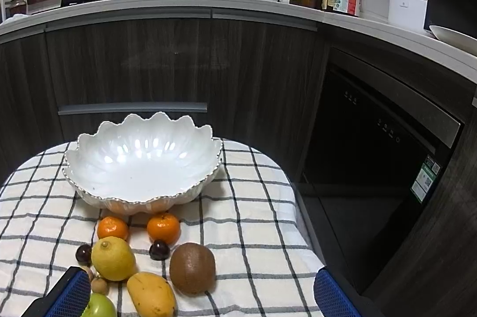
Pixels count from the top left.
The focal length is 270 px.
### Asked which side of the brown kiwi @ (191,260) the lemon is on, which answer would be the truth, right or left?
left

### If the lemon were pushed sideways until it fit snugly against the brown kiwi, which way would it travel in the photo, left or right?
right

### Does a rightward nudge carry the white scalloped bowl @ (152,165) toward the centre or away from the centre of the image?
toward the centre

